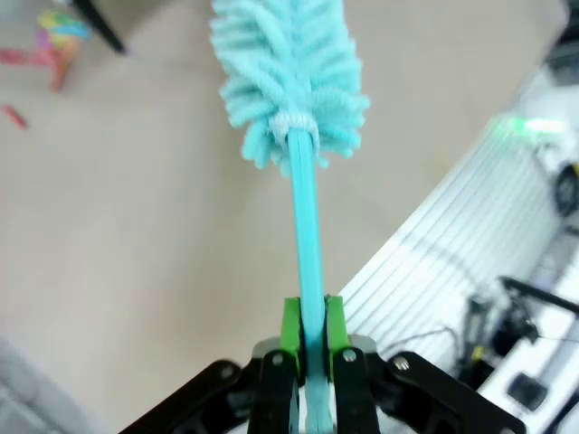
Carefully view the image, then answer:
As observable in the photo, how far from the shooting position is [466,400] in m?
0.077

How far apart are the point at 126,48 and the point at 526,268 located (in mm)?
954

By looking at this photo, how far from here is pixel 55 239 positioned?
0.321 m

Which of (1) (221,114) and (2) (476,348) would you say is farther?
(2) (476,348)

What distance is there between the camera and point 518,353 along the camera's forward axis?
60.0cm

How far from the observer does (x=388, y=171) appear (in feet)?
1.321

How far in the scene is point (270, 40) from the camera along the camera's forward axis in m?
0.125

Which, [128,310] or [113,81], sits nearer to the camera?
[113,81]

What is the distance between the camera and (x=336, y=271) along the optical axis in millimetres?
409

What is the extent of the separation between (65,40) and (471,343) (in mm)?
924

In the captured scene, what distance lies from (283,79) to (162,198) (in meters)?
0.265

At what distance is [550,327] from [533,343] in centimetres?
8.6

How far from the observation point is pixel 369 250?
0.414 metres

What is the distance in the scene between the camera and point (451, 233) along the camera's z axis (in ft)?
2.022

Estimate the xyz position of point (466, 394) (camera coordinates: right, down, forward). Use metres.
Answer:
(0.051, 0.051, 0.079)

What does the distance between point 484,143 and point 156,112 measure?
62.1 centimetres

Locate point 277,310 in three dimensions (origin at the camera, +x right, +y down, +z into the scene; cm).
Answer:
(-1.9, 11.1, 40.1)

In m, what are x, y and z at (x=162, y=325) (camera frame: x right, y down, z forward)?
(-0.160, 0.127, 0.370)

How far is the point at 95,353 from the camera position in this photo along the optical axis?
13.93 inches

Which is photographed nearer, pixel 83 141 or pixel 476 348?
pixel 83 141

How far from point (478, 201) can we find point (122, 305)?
672 millimetres

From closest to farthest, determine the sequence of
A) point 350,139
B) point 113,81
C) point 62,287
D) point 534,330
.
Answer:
point 350,139
point 113,81
point 62,287
point 534,330

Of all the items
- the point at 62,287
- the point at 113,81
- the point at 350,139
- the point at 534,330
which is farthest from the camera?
the point at 534,330
